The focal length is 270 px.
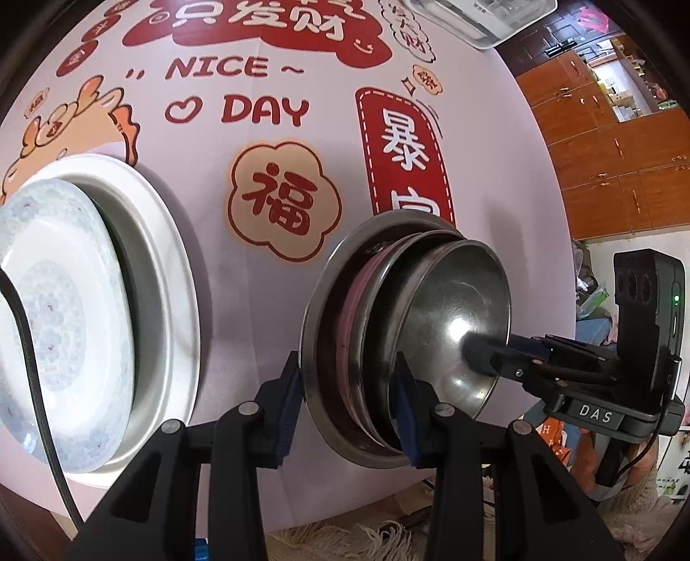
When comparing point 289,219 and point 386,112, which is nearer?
point 289,219

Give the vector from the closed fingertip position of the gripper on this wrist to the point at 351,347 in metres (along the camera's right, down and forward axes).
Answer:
(0.003, -0.014, -0.029)

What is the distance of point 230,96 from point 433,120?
214 mm

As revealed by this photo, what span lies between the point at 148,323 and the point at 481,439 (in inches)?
6.37

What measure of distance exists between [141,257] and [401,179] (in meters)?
0.21

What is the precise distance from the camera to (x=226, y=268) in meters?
0.15

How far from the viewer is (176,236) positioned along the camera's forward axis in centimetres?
12.4

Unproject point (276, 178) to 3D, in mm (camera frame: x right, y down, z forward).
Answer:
(-47, -80, 169)

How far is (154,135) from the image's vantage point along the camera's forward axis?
0.425ft

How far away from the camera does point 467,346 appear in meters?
0.15

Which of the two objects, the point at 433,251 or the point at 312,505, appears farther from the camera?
the point at 312,505

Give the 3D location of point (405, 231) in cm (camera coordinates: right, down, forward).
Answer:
(3.3, -3.3, 13.6)

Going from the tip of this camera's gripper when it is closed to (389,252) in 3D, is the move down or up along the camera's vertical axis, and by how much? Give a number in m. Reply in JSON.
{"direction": "up", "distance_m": 0.052}

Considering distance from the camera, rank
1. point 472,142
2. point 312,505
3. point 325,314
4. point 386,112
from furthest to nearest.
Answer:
point 472,142, point 386,112, point 312,505, point 325,314

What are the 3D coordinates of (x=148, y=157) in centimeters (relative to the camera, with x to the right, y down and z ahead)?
(-13.5, -9.4, 12.9)

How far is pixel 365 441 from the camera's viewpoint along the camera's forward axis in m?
0.12

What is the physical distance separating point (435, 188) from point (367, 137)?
8.1cm

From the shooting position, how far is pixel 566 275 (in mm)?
390

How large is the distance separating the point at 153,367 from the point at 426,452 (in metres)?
0.14

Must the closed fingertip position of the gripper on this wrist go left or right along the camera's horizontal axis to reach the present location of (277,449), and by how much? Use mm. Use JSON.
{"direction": "left", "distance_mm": 19}

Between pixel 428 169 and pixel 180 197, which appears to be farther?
pixel 428 169

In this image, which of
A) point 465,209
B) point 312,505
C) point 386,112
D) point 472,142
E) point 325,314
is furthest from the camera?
point 472,142

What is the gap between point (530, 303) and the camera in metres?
0.30

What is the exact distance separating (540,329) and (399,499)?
0.31m

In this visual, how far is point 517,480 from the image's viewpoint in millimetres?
45

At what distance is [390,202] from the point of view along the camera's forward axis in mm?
208

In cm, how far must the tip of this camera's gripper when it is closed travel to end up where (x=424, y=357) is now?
5.0
